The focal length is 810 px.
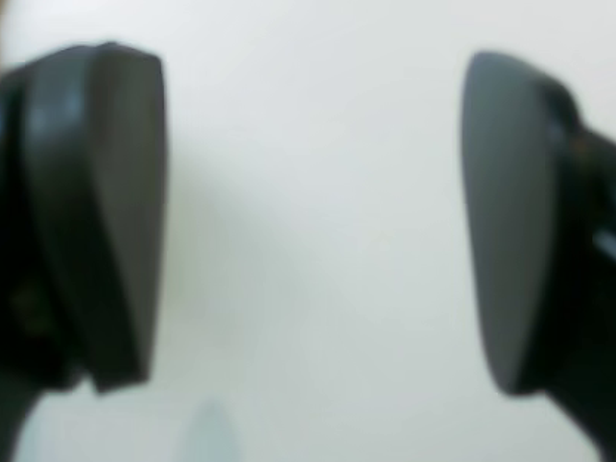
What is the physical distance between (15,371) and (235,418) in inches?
4.31

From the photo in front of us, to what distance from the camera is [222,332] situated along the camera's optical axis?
200mm

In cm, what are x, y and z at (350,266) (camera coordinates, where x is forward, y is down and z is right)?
(20.2, 0.8, 1.1)

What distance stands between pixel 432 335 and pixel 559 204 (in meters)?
0.121

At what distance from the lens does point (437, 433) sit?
196mm

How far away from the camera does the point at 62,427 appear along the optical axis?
198 millimetres

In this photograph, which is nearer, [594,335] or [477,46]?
[594,335]

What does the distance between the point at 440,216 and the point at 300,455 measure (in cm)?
6.7

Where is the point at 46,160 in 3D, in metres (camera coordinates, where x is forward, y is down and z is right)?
(0.081, -0.007, -0.026)

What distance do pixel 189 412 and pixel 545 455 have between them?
0.085 meters

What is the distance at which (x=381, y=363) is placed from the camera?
199 millimetres

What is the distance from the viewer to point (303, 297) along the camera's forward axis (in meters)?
0.201

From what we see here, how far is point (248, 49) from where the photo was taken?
21.0 centimetres

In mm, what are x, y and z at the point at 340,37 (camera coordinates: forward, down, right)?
(210, -51, 9)

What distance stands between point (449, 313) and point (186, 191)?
0.236ft

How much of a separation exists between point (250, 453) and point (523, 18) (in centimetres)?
13.1

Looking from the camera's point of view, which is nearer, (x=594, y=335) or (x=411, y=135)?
(x=594, y=335)

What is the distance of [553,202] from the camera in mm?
82

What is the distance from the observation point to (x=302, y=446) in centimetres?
19.6

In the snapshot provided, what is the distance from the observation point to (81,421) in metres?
0.198
